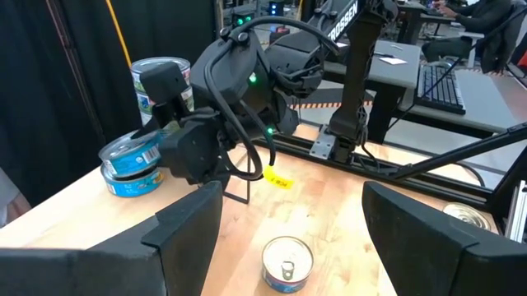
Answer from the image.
Q: Lateral offset direction of the blue-sided tuna tin at [132, 186] relative to the TCP: left or right?
A: Left
Q: side-to-side offset of the barcode at [151, 155] from fingertips
[cm] Round it.
A: 17 cm left
Q: Tool tip moves 40 cm along its heading. Still short of the barcode at [151, 155] afterwards?
A: No
Q: how far do the fingers have to go forward to get to the blue-sided tuna tin at [132, 186]
[cm] Round it.
A: About 24 cm
